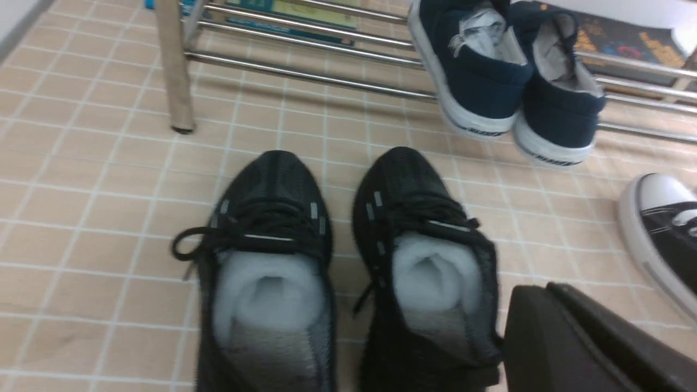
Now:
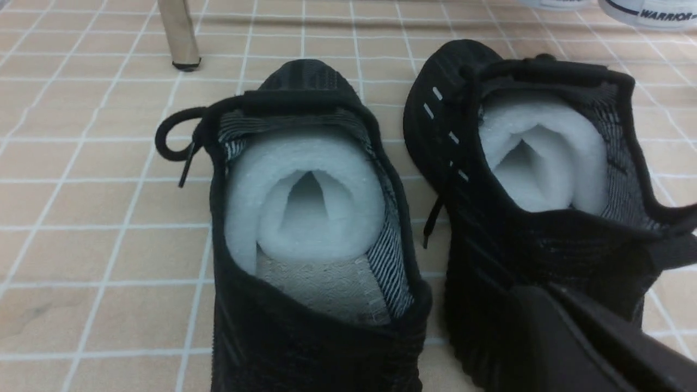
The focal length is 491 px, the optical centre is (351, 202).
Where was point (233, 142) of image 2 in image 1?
[223, 252]
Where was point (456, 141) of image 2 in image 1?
[381, 252]
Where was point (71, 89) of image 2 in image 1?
[84, 139]
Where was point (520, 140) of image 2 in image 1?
[425, 257]
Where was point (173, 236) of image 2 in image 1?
[166, 288]
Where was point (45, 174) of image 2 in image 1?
[65, 221]
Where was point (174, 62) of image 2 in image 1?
[172, 125]
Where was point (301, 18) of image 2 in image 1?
[283, 90]
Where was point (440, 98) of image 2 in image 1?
[378, 204]
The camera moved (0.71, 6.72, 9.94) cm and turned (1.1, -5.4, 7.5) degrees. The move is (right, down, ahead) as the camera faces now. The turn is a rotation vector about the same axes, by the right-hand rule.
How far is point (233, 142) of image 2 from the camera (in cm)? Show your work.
Same point in image 1: (223, 252)
Lens distortion: small
Corrected for the turn = (223, 252) rotated by (-1.1, 5.4, -7.5) degrees = (279, 274)
Parallax in y = 274 - 142 = 132 px
Pixels from centre = 274 - 202 = 72 px
Depth = (focal length * move down - pixels from centre * move ahead) / parallax = (491 * 6.72 - 72 * 9.94) / 132 = (3299.52 - 715.68) / 132 = 2583.84 / 132 = 19.6 cm
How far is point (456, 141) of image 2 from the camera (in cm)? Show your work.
Same point in image 1: (381, 252)
Lens distortion: small
Corrected for the turn = (381, 252) rotated by (-1.1, 5.4, -7.5) degrees = (435, 255)
Parallax in y = 255 - 141 = 114 px
Pixels from centre = 255 - 202 = 53 px
Depth = (focal length * move down - pixels from centre * move ahead) / parallax = (491 * 6.72 - 53 * 9.94) / 114 = (3299.52 - 526.82) / 114 = 2772.7 / 114 = 24.3 cm
